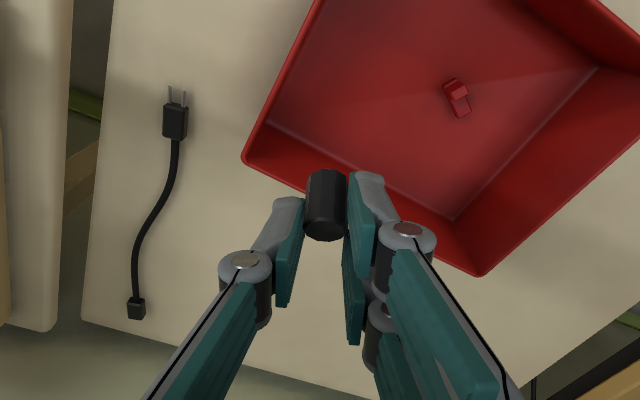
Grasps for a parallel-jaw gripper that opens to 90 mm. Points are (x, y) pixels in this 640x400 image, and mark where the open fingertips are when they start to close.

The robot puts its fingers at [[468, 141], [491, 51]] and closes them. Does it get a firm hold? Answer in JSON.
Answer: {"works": false, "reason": "slips"}

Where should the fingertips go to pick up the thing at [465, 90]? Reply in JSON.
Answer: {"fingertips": [[417, 105], [491, 76]]}

